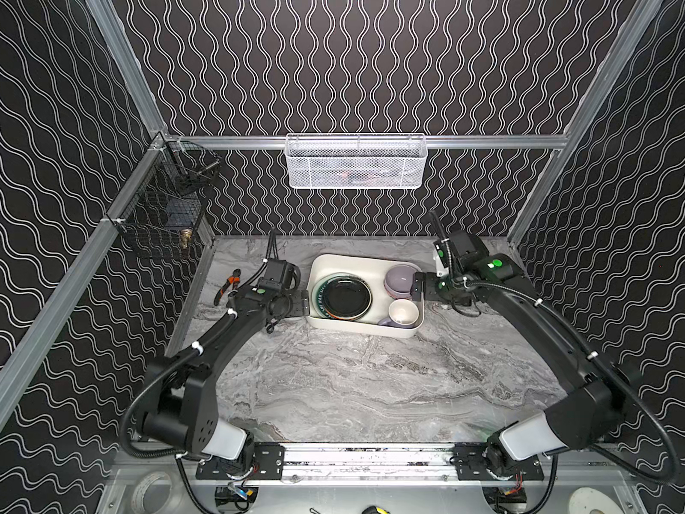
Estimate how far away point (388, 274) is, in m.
1.010
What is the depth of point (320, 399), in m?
0.857
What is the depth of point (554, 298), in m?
1.030
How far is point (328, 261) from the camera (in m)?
1.072
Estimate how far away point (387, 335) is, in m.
0.968
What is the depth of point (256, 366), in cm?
91.1
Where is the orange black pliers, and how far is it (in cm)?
(236, 271), 111.2 cm
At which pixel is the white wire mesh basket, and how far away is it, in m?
(395, 164), 0.963 m
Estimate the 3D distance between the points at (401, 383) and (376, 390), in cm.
7.2
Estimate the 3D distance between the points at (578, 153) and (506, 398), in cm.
73.0
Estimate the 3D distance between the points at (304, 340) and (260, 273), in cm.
33.8
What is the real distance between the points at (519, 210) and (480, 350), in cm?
56.1
